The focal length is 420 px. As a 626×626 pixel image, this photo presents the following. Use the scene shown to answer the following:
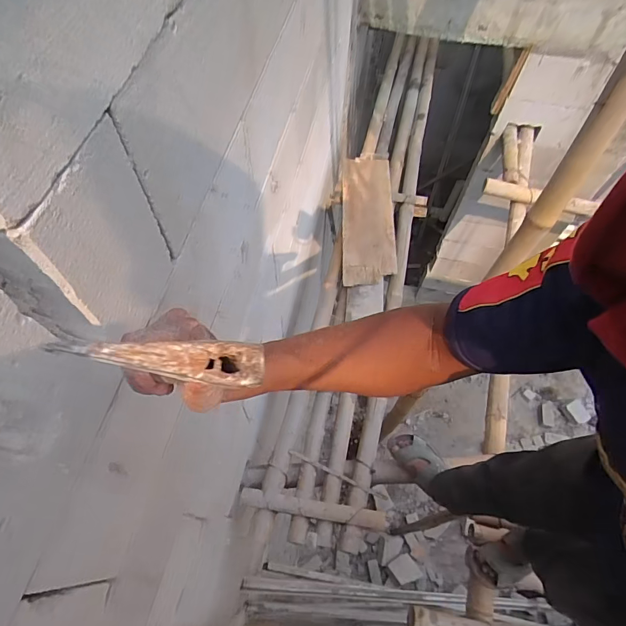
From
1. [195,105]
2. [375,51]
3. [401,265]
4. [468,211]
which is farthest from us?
[468,211]

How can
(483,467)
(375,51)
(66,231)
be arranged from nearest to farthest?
1. (66,231)
2. (483,467)
3. (375,51)

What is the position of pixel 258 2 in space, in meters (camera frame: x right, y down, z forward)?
(-0.075, -0.428, 0.579)

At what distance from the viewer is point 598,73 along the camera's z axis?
1.71 metres

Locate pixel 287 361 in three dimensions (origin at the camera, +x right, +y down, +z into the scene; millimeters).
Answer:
(-24, 44, 381)

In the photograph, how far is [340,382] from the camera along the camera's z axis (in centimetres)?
40.8

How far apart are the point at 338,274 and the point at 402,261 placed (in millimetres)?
240

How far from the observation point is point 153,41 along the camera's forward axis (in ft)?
1.17

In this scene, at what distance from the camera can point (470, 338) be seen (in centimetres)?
37.4

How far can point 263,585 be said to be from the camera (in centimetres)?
184.6

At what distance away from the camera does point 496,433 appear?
126.3cm

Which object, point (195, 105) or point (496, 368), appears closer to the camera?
point (496, 368)

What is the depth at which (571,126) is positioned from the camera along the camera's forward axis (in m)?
1.98

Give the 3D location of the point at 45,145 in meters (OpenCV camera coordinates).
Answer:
(-0.168, -0.106, 0.264)

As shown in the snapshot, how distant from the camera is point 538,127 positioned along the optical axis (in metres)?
2.00

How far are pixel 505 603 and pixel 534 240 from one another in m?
0.98

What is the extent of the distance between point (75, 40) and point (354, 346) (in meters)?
0.31

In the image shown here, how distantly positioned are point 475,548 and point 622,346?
113.4 centimetres

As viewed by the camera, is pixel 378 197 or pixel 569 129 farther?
pixel 569 129

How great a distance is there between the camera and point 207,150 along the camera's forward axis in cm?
51.6

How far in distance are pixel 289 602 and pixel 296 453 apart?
1.31m

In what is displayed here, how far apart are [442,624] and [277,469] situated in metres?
0.58

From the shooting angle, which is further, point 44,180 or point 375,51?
point 375,51
